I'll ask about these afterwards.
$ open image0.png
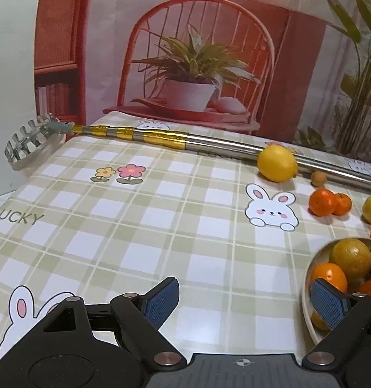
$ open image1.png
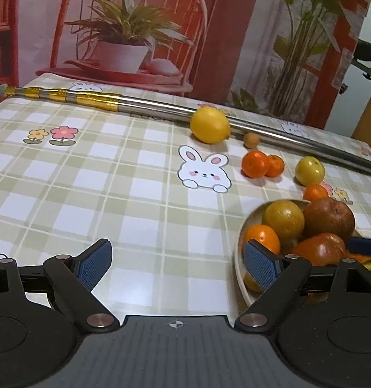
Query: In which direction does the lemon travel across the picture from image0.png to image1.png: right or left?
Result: left
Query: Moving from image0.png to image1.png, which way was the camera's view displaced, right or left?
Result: right
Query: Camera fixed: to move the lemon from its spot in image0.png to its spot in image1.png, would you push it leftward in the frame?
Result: yes
